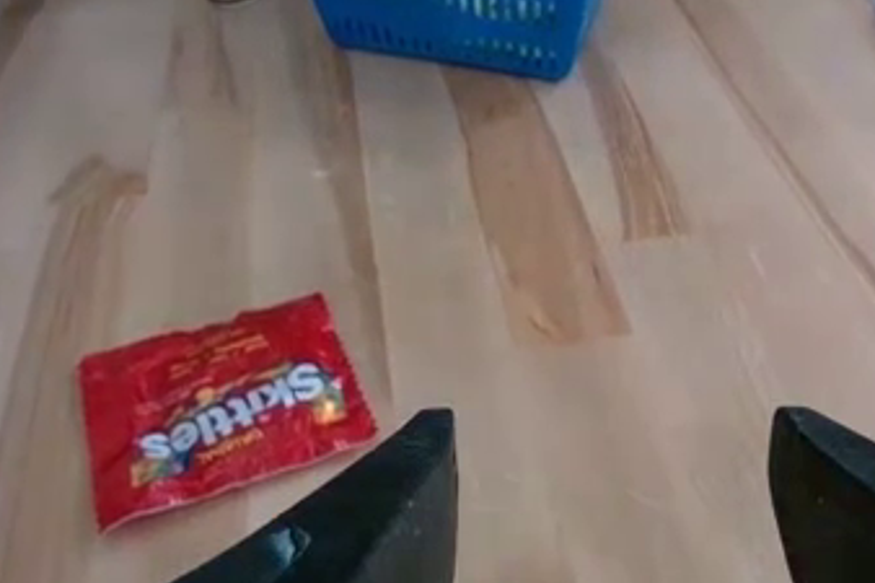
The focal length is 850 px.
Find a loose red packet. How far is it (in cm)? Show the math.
Location: (221, 415)
Edges: (85, 446), (349, 361)
Size in pixels = √((349 − 85)² + (446 − 361)²) = 277 px
Real size ≈ 8.3 cm
Distance = focal length × real size / size in pixels = 850 × 8.3 / 277 = 25.5 cm
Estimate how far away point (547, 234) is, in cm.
33.9
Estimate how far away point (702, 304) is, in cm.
31.5
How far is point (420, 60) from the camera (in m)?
0.426
